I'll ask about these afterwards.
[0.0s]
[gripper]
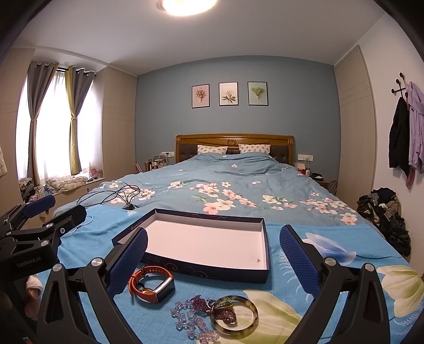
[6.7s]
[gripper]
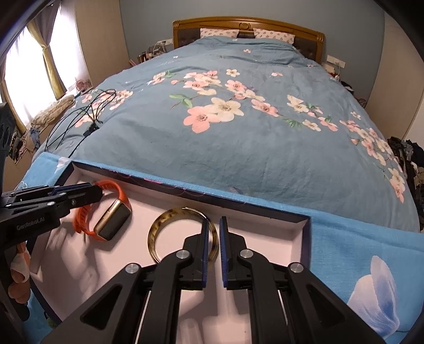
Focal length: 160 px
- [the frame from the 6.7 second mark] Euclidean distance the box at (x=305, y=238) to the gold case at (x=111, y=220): 0.17 m
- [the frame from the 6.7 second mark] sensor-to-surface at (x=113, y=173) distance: 0.15 m
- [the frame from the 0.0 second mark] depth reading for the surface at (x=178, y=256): 0.29 m
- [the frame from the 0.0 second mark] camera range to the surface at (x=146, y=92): 2.54 m
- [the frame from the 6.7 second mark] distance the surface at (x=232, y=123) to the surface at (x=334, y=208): 0.28 m
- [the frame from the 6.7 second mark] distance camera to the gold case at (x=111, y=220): 0.13 m
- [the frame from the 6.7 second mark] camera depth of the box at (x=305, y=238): 0.11 m
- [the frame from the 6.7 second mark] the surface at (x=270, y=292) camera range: 0.05 m
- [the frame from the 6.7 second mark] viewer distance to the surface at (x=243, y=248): 0.08 m
